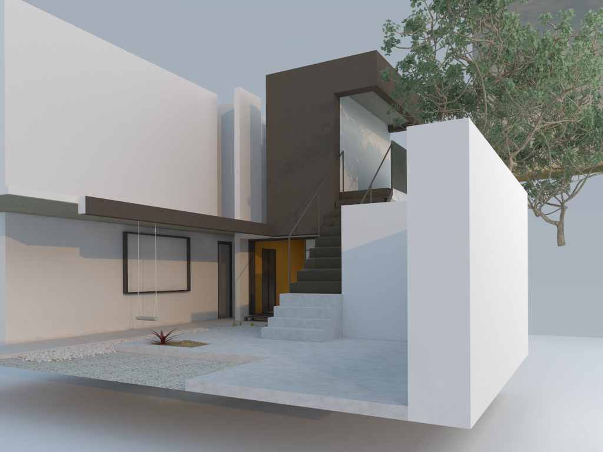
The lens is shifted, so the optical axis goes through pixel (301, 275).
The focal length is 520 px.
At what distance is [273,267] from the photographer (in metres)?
14.3

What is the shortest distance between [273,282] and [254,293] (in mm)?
1071

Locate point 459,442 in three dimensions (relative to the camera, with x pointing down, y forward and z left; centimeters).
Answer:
(181, 559, -169)

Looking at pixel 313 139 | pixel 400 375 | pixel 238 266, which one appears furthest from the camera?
pixel 238 266

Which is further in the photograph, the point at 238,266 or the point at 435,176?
the point at 238,266

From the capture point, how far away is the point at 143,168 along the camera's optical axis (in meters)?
11.2

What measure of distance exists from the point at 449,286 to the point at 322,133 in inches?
319

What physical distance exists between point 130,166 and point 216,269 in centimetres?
355

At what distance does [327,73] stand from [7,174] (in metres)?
6.68

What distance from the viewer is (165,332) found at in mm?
10332

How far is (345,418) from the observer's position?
21.5ft

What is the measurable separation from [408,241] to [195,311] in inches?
364

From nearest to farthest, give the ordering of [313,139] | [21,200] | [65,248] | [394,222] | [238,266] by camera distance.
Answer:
[21,200], [394,222], [65,248], [313,139], [238,266]

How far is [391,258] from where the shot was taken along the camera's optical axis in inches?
332

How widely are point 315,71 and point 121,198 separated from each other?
503 cm

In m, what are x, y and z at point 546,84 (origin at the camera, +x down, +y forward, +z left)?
(-3.04, 8.30, -3.91)

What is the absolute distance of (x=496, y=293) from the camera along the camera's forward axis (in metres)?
5.06

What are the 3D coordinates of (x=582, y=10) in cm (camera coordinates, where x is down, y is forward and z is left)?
(-977, 1916, -1036)

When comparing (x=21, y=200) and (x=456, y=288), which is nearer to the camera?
(x=456, y=288)

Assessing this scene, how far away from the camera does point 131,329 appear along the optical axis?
1087 centimetres

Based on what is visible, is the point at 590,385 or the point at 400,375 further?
the point at 590,385

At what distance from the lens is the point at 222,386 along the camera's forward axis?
507cm

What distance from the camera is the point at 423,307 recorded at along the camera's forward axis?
13.5 feet
